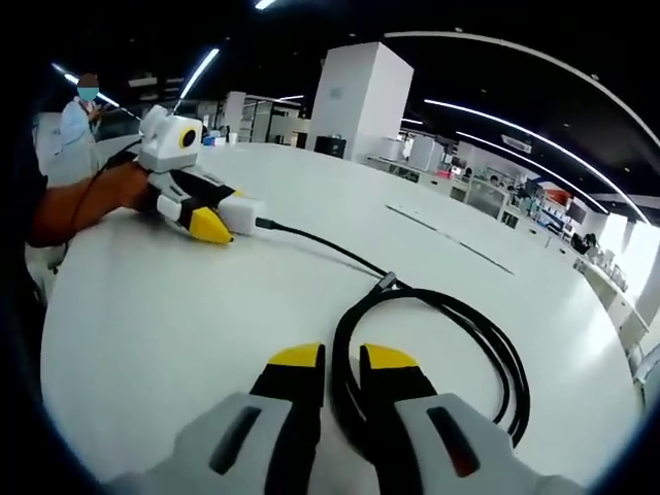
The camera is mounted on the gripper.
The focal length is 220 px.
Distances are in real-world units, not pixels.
Kindly provide the distance between the point at (175, 198) and the point at (225, 226).
Answer:
about 7.0 cm
What depth would a depth sensor at the camera report for the point at (180, 320)?
Answer:
about 11.8 cm
Depth-wise, the point at (225, 226) or the point at (259, 138): which comes first?
Answer:
the point at (225, 226)
